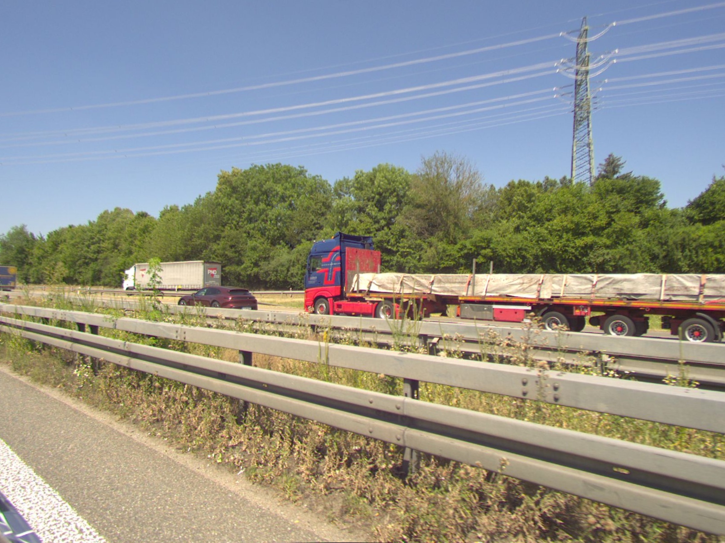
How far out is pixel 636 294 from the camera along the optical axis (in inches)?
537

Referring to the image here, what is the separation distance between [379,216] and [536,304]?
121 feet

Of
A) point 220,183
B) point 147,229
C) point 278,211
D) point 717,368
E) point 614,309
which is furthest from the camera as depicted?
point 147,229

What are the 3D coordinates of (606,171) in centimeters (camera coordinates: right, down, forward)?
(4037, -1613, 7647)

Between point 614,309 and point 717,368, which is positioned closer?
point 717,368

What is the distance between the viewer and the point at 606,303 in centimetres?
1369

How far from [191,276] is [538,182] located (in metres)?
39.6

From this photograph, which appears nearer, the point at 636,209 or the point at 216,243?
the point at 636,209

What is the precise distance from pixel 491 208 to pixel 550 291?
3666 centimetres

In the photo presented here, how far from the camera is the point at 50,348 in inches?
342

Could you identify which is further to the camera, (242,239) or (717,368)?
(242,239)

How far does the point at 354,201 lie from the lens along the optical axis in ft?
190

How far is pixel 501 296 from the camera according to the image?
53.1 ft

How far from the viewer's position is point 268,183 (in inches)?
2609

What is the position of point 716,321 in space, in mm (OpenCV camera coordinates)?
(9715, 1343, 12809)

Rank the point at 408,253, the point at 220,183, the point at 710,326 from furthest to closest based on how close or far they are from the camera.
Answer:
the point at 220,183, the point at 408,253, the point at 710,326

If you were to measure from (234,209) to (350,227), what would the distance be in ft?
72.2

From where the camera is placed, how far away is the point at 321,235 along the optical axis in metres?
58.5

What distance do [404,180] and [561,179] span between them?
16.1 metres

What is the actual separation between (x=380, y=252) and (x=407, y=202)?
105 feet

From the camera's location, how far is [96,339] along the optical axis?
8.46 meters

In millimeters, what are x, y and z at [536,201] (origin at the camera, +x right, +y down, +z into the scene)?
(16847, -6632, 44565)

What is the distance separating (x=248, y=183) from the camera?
2569 inches
